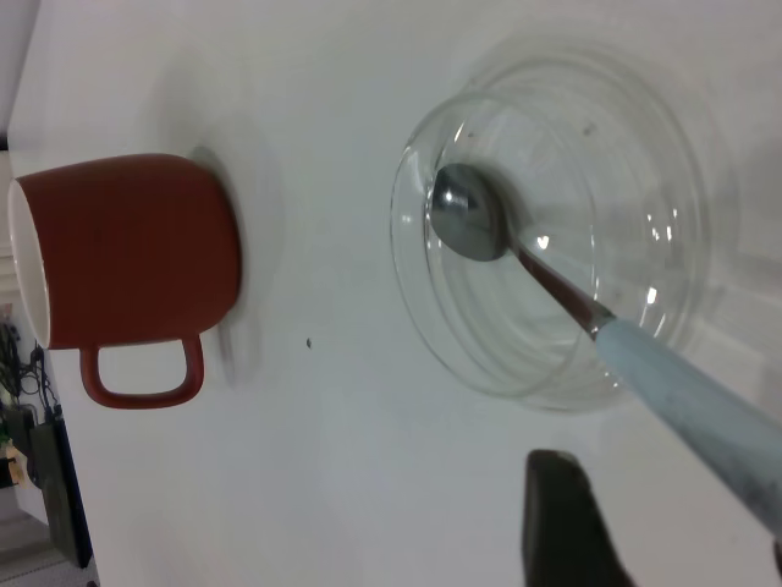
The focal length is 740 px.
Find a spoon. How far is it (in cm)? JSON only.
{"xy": [684, 405], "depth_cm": 12.1}
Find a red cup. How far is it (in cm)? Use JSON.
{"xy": [135, 263], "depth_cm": 32.9}
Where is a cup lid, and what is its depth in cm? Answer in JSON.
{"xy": [550, 355], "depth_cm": 20.2}
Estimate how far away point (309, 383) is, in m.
0.326
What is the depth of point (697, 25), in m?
0.152
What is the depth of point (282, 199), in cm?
31.7
